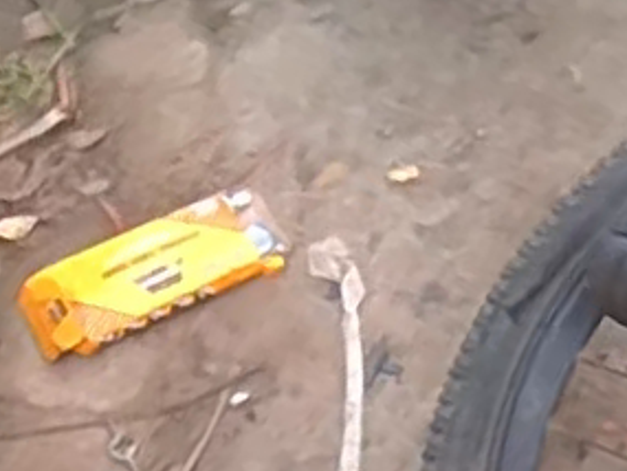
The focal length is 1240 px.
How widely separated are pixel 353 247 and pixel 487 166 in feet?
0.413

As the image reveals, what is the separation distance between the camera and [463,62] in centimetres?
103.4

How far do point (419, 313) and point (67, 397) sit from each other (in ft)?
0.815

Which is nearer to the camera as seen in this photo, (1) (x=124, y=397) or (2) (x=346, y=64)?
(1) (x=124, y=397)

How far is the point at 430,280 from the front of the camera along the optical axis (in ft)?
2.934

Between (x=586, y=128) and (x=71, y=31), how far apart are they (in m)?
0.465

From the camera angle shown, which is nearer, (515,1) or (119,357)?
(119,357)

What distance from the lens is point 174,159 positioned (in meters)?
0.998

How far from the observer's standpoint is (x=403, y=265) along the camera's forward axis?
906 mm

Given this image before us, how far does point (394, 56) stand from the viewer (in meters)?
1.050

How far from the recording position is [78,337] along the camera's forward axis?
0.888m

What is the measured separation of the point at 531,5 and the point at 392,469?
45.6 cm

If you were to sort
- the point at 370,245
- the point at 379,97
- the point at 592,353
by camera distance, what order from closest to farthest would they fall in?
the point at 592,353, the point at 370,245, the point at 379,97

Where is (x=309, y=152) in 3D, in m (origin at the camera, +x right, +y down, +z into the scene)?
(-0.003, -0.066, 0.990)

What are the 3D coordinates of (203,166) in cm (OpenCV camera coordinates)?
(-8.6, -5.5, 99.2)

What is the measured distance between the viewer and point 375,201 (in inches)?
37.47

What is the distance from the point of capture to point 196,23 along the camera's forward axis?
3.597ft

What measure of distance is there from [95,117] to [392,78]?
0.246m

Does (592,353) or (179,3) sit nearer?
(592,353)

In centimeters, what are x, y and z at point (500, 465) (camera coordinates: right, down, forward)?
(10.6, 13.1, 70.5)

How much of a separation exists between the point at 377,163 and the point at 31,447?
333 millimetres

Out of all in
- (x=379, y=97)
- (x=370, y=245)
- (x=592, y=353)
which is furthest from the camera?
(x=379, y=97)

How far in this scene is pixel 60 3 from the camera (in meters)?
1.150
